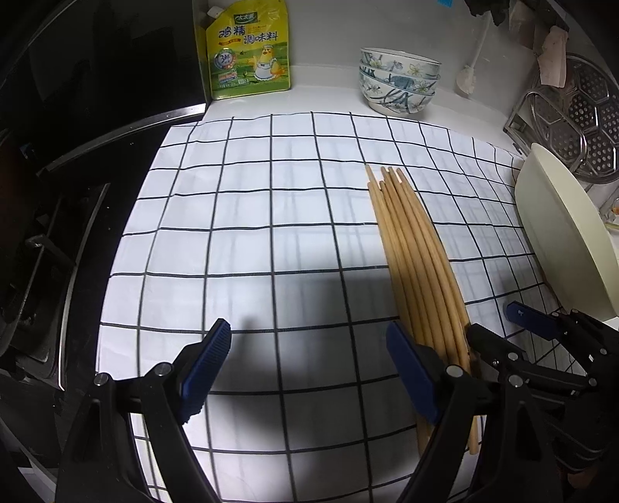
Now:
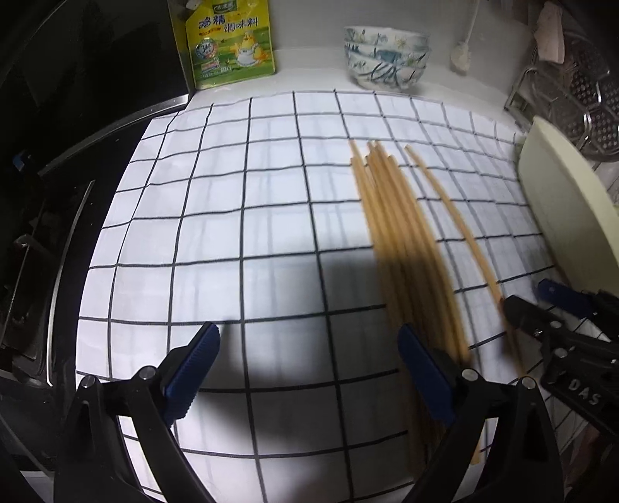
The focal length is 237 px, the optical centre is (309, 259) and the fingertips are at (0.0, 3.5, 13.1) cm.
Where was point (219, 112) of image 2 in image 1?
[241, 126]
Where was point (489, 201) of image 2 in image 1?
[487, 224]
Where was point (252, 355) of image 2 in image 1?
[285, 360]
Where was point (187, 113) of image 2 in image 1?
[207, 124]
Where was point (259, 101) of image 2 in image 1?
[279, 118]
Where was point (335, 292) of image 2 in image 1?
[356, 306]
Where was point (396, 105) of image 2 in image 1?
[406, 130]
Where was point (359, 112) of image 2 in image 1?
[373, 137]
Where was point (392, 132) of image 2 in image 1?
[403, 158]
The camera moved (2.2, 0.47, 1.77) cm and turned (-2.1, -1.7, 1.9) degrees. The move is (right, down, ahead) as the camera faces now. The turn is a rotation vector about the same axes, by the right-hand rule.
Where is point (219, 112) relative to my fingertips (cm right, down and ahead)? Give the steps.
In image 1: (241, 126)
Lens distortion: too large to triangulate
Depth by eye ≈ 20.7 cm
Right of the camera ≈ -9.6 cm
Down from the camera ≈ -15.9 cm
Offset = (right, down, depth) − fingertips = (-9.6, -15.9, 20.7) − (0.0, 3.5, 13.1) = (-9.6, -19.4, 7.6) cm
Between the fingers? no
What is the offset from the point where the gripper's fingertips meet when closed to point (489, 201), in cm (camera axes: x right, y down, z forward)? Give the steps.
In image 1: (487, 224)
Lens distortion: too large to triangulate
Depth by eye ≈ 17.7 cm
Right of the camera ≈ 17.6 cm
Down from the camera ≈ -5.6 cm
Offset = (right, down, depth) − fingertips = (17.6, -5.6, 17.7) − (0.0, 3.5, 13.1) = (17.6, -9.1, 4.6) cm
Between the fingers? no
